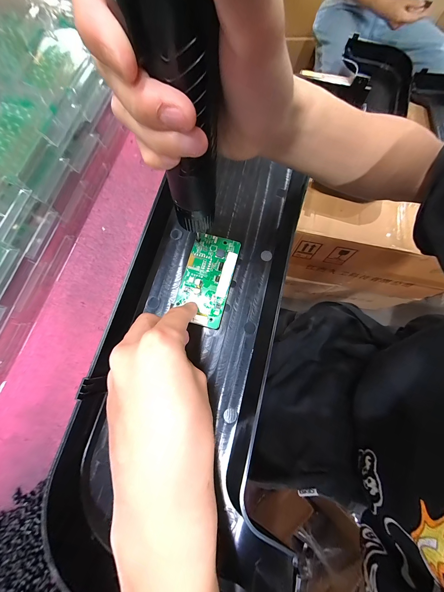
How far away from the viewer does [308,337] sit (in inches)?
15.34

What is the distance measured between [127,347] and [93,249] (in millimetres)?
158

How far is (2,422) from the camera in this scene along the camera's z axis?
208 millimetres

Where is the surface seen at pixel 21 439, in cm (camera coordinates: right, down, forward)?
(-17.8, 12.7, 20.4)

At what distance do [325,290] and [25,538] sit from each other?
89.6 centimetres

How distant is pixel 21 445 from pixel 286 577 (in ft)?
0.789

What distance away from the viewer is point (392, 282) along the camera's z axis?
0.676m

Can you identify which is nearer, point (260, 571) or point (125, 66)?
point (125, 66)

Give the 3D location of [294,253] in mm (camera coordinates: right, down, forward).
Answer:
(198, -116, 630)

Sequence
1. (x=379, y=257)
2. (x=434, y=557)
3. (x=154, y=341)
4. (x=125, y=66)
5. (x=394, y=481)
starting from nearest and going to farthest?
(x=125, y=66) < (x=154, y=341) < (x=434, y=557) < (x=394, y=481) < (x=379, y=257)

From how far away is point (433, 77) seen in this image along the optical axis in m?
0.604

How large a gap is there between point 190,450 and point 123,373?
2.20 inches

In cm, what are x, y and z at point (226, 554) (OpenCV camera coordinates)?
(0.3, 20.8, 18.5)

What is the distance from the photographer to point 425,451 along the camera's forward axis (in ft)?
0.682

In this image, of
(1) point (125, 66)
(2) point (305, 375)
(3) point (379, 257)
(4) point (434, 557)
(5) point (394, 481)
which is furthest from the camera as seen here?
(3) point (379, 257)

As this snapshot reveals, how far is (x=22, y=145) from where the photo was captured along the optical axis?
0.223 meters

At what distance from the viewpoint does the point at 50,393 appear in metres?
0.214

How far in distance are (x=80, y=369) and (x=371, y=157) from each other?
1.076 feet

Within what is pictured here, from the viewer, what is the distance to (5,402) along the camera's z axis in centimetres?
21.2

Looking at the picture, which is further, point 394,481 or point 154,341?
point 394,481

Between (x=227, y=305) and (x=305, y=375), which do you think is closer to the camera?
(x=227, y=305)

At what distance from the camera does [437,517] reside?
179mm

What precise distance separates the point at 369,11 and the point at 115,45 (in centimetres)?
120.5
